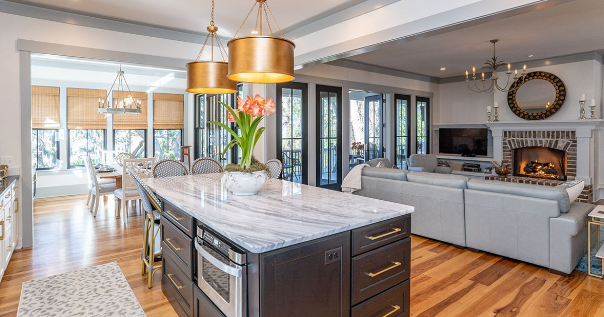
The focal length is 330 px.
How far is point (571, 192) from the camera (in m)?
3.34
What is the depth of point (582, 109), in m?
6.05
